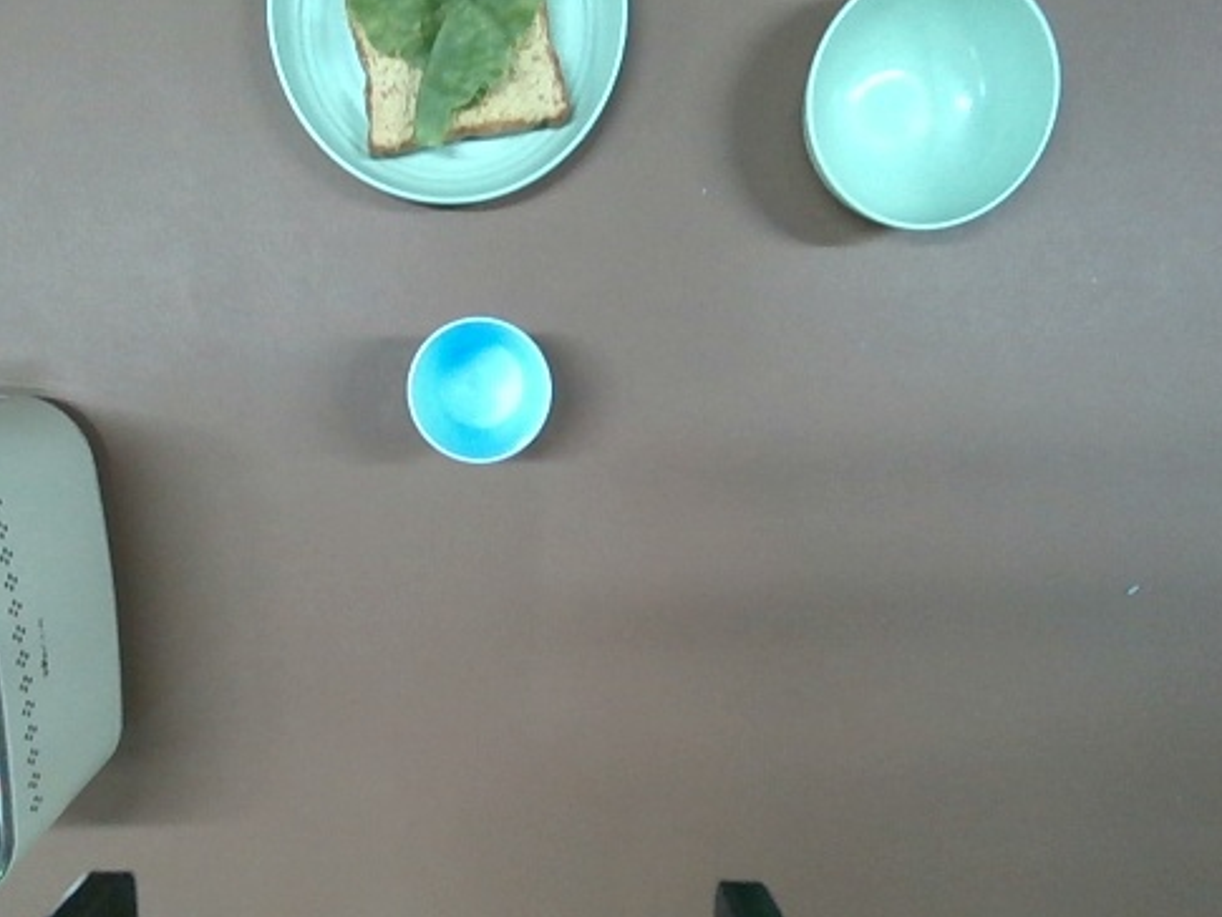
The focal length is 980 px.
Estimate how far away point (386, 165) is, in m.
0.57
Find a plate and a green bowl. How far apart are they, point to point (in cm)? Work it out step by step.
Plate: pixel (311, 39), depth: about 54.8 cm
Green bowl: pixel (938, 81), depth: about 55.5 cm
Gap in the image plane: about 35.9 cm
Depth gap = 55.5 - 54.8 = 0.7 cm
Total distance = sqrt(gap in the image plane^2 + depth gap^2) = sqrt(35.9^2 + 0.7^2) = 35.9 cm
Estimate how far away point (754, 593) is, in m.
0.63
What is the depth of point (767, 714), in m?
0.65
